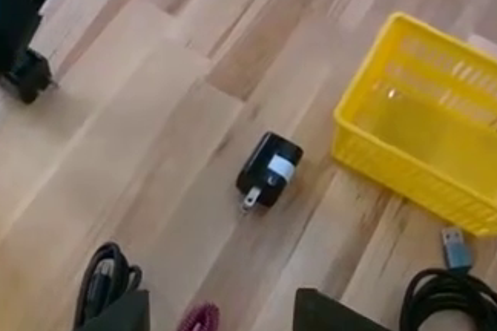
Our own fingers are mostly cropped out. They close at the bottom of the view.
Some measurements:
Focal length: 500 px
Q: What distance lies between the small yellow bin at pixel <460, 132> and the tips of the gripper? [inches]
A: 14.9 in.
